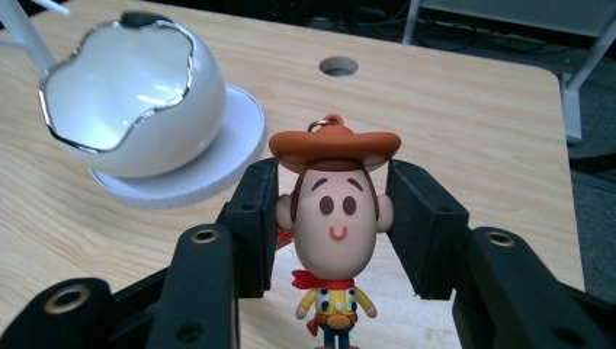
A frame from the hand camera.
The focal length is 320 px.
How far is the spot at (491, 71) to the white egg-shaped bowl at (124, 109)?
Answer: 40.8cm
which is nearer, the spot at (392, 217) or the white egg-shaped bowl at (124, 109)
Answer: the spot at (392, 217)
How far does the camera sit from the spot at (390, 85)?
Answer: 36.9cm
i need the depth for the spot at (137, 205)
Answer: 26.3cm
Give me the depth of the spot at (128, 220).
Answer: 25.9cm
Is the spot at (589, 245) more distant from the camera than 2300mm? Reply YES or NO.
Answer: NO
